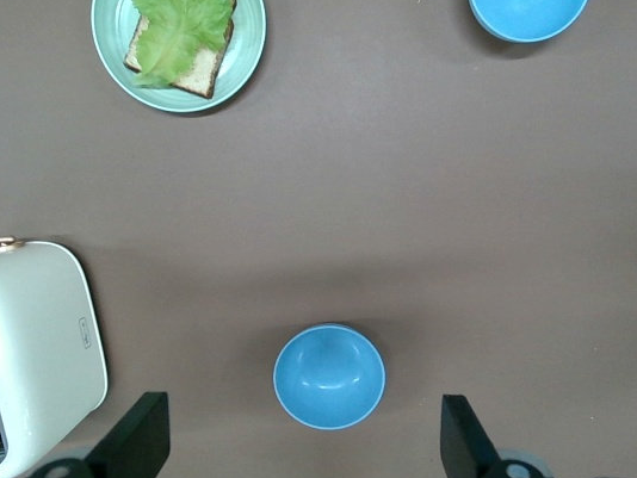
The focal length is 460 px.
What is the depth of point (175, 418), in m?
0.62
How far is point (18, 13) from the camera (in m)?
0.55
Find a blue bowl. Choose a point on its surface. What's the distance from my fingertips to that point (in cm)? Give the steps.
Where the fingertips would meet: at (307, 405), depth ~ 16.4 cm
Blue bowl: at (329, 378), depth ~ 59.9 cm
Forward = object depth - fingertip depth = 59.9 - 16.4 = 43.5 cm
Right of the fingertips ~ 0.2 cm
Down from the fingertips ~ 13.0 cm
Straight-line distance = sqrt(forward**2 + right**2 + down**2) = sqrt(43.5**2 + 0.2**2 + 13.0**2) = 45.4 cm
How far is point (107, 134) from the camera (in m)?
0.57
